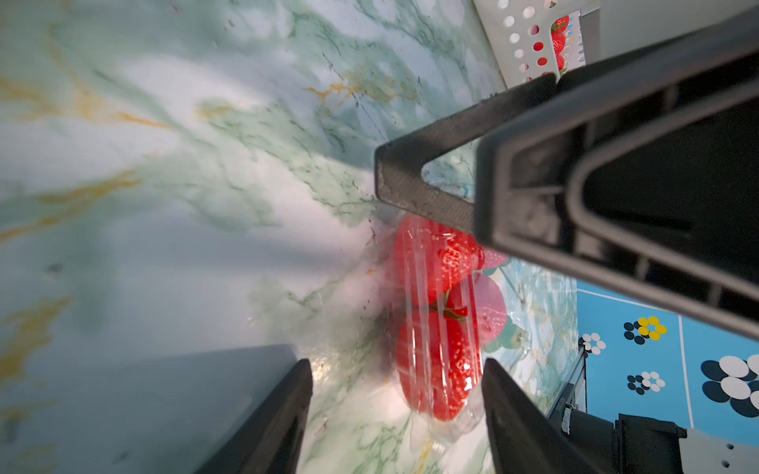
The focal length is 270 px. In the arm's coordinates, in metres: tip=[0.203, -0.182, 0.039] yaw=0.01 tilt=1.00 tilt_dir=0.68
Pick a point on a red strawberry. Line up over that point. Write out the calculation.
Red strawberry: at (438, 361)
Going straight down, the gripper lands at: (343, 354)
Offset right in the image ≈ 0.026 m
Offset up in the image ≈ -0.003 m
Image right, in the arm's axes = (cos(yaw), sin(yaw)) = (cos(0.01), sin(0.01)) = (1.000, 0.010)
Image up, in the arm's axes = (-sin(yaw), cos(yaw)) = (-0.010, 1.000)
Move = offset right × image right + offset up × image up = 0.026 × (1.000, 0.010) + (-0.003) × (-0.010, 1.000) = (0.026, -0.003) m
Target = tip + move = (0.203, -0.182) + (0.026, -0.003) = (0.229, -0.185) m
Distance to move = √(0.026² + (-0.003)²) = 0.026 m
Already lined up (within 0.02 m)? 0.026 ≥ 0.02, so no
